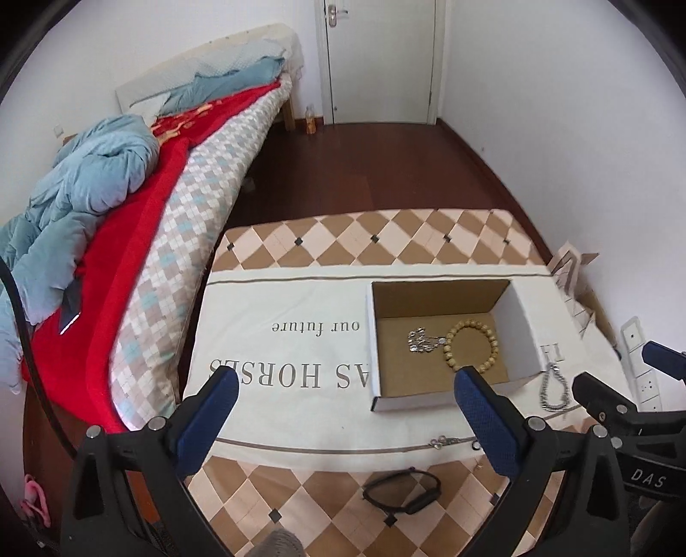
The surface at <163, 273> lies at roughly 15 in from the camera.
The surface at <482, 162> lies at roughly 51 in from the camera.
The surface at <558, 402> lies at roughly 9 in from the camera.
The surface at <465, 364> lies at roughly 11 in from the camera.
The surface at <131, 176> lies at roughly 17 in from the camera.
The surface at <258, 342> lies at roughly 12 in from the camera.
